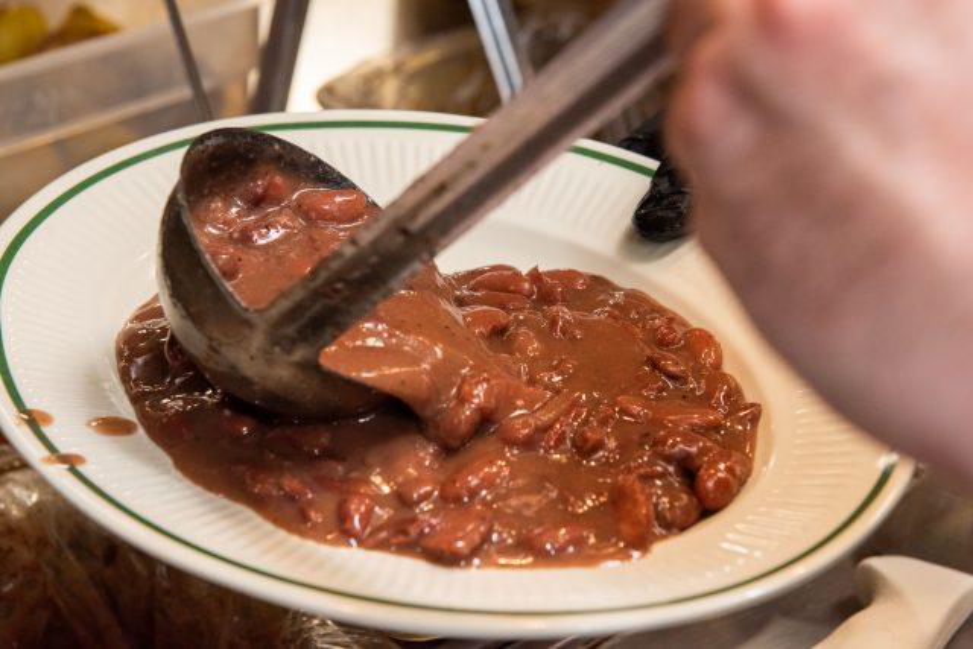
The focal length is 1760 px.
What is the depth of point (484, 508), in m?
0.473
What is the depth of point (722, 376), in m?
0.536
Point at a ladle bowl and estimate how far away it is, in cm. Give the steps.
Pixel: (215, 303)
Edges: (202, 136), (278, 412)
Apparent span = √((278 - 202)² + (412 - 136)²) = 286 px
Real span ≈ 7.8 cm
Distance = focal length × real span / apparent span = 1760 × 7.8 / 286 = 48.0 cm
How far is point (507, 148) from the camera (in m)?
0.383
